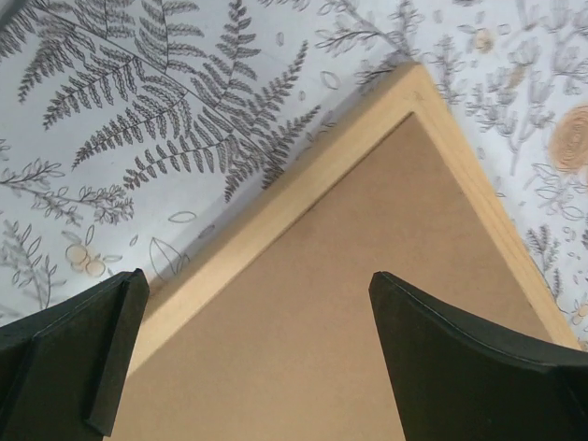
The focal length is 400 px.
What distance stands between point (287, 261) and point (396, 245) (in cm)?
6.0

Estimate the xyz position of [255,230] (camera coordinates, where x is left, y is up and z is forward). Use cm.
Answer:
(1.8, -0.4, 18.3)

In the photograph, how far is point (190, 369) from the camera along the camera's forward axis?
0.649 feet

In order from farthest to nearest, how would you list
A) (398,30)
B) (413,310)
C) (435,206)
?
(435,206), (398,30), (413,310)

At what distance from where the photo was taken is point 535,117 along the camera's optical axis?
23.5cm

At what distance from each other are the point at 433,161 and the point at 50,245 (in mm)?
182

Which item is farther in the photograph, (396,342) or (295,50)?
(295,50)

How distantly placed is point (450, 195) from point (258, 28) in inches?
4.94

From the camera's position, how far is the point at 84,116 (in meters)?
0.155

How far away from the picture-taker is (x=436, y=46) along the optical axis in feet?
0.653

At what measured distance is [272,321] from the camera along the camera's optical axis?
207 mm

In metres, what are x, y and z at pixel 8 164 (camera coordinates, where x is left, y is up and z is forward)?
(0.114, 0.022, 0.151)

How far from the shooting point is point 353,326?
0.227 meters

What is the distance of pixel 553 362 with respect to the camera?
0.067 m

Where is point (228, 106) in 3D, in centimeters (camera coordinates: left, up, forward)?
(2.9, 4.9, 17.4)

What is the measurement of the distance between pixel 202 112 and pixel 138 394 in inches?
5.49

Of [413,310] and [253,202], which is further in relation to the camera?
[253,202]

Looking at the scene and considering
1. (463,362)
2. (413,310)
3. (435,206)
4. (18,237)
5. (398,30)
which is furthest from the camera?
(435,206)

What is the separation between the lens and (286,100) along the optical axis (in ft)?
0.597

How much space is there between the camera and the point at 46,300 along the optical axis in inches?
6.78

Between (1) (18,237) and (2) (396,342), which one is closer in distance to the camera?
(2) (396,342)

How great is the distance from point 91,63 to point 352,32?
4.41 inches

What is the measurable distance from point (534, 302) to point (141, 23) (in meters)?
0.271
